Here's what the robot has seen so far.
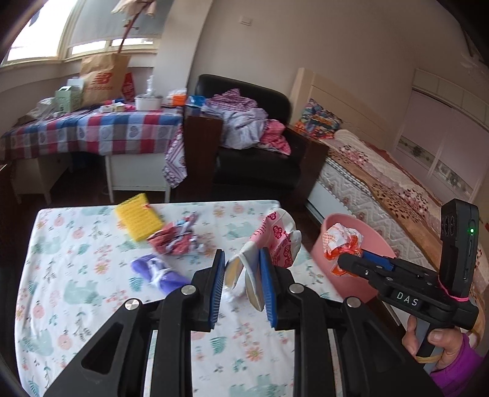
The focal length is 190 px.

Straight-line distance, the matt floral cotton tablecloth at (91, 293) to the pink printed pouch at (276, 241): 24.0 cm.
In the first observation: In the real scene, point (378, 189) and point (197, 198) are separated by 104.6 cm, point to point.
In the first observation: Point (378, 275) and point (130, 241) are 32.6 cm apart.
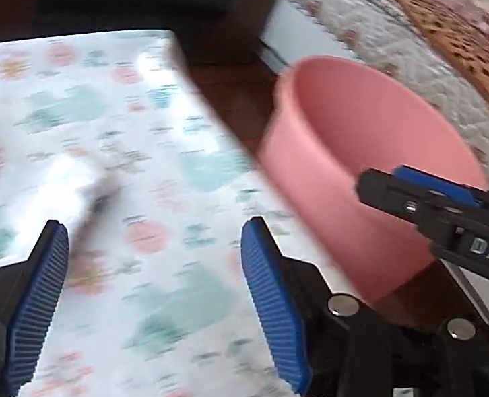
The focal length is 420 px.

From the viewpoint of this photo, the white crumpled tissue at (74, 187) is 22.2 cm away.
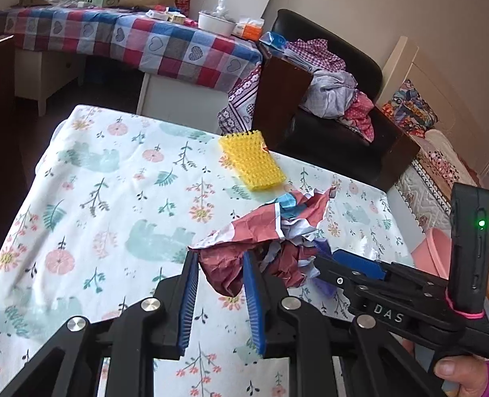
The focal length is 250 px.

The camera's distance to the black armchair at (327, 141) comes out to 100.4 cm.
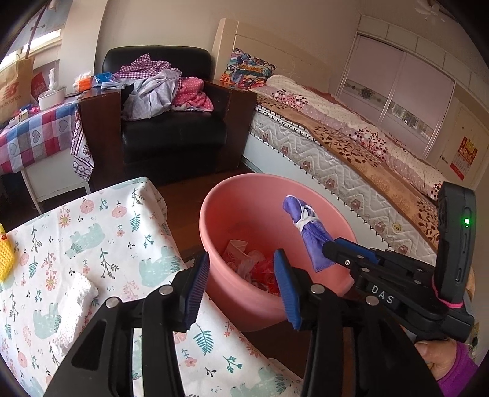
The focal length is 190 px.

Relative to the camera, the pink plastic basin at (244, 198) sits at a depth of 31.6 cm.
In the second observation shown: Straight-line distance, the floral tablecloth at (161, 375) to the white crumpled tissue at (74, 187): 11.5 cm.
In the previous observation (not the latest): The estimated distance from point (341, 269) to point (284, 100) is 82.6 cm.
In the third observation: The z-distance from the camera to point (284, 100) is 87.8 cm.
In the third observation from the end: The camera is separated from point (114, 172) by 25.4 cm.
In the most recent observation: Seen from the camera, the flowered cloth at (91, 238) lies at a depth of 18.4 cm.
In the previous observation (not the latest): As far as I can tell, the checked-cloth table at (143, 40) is 69.8 cm from the camera.
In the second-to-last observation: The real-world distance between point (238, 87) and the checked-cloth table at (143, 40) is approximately 39.7 cm.
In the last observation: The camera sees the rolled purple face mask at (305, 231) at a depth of 20.6 cm.
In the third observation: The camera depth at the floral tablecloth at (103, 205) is 18.6 cm.
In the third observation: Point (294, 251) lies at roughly 14.3 cm from the camera.
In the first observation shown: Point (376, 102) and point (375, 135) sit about 48.6 cm from each other.
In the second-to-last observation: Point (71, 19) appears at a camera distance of 57.5 cm.
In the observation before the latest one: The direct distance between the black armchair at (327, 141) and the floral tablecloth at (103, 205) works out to 98.1 cm.
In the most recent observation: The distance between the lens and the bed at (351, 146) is 75.6 cm.
